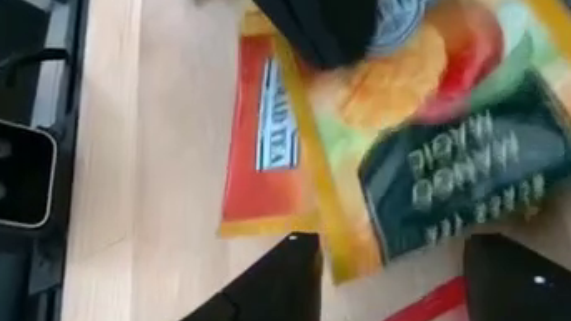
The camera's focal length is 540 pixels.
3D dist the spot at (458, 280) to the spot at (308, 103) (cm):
5.6
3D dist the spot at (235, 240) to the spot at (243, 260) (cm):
0.7
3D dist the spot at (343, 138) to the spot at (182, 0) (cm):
12.3
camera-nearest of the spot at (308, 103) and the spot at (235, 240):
spot at (308, 103)
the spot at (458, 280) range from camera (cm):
11.2
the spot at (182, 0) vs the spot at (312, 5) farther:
spot at (182, 0)
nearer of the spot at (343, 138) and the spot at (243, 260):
spot at (343, 138)
